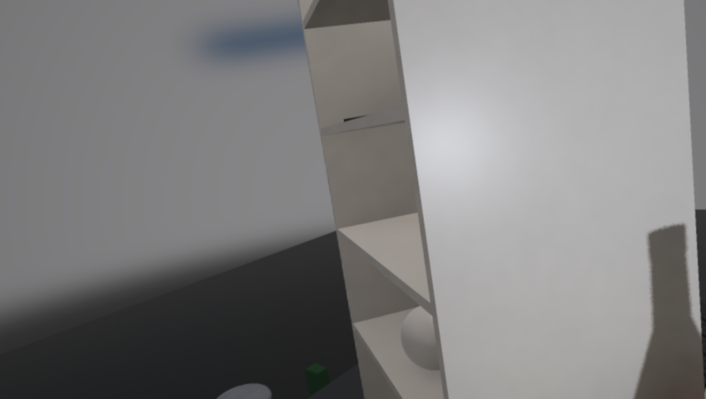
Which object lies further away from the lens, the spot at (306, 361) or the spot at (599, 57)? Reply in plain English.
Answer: The spot at (306, 361) is the more distant one.
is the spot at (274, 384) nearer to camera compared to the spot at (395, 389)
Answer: No.
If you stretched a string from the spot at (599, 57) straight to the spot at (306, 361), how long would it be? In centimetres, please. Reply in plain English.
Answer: Around 272.0 centimeters, point to point.
